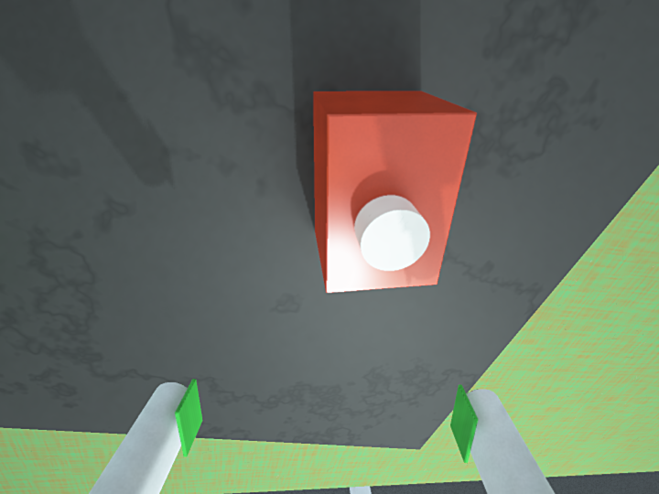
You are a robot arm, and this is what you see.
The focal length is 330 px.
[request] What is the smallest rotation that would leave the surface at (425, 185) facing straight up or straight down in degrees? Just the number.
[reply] 0
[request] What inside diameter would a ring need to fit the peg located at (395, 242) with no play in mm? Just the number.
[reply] 24
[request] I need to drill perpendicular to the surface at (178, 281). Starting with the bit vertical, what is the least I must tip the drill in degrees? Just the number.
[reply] 0
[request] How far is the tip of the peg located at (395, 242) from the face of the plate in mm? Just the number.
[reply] 12
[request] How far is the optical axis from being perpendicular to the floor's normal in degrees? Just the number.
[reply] 57
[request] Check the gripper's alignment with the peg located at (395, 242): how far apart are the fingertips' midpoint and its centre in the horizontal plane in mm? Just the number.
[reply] 58
